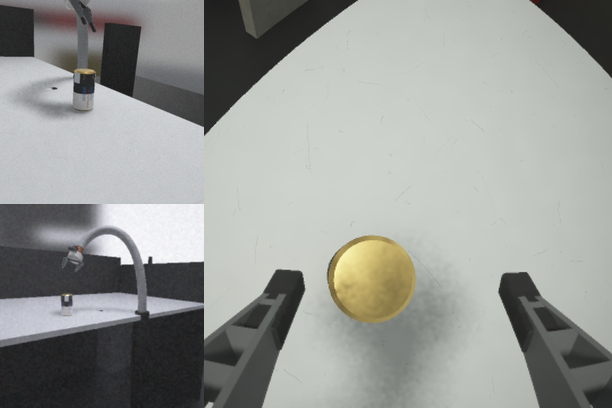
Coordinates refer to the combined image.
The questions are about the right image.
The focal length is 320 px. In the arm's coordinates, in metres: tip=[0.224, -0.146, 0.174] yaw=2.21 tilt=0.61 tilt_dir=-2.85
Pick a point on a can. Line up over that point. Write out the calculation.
Can: pixel (371, 279)
Where the gripper would land, going straight down: (360, 273)
Gap right in the picture ≈ 0.007 m
Gap up in the picture ≈ -0.004 m
Picture right, in the arm's axes = (cos(yaw), sin(yaw)) = (cos(2.21), sin(2.21)) = (-0.597, 0.803)
Picture up, in the arm's axes = (-sin(yaw), cos(yaw)) = (-0.803, -0.597)
Move = gap right × picture right + gap up × picture up = 0.007 × (-0.597, 0.803) + (-0.004) × (-0.803, -0.597) = (-0.001, 0.008) m
Target = tip + move = (0.224, -0.146) + (-0.001, 0.008) = (0.223, -0.138) m
Distance to move = √((-0.001)² + 0.008²) = 0.008 m
Already lined up (within 0.02 m)? 0.008 < 0.02, so yes
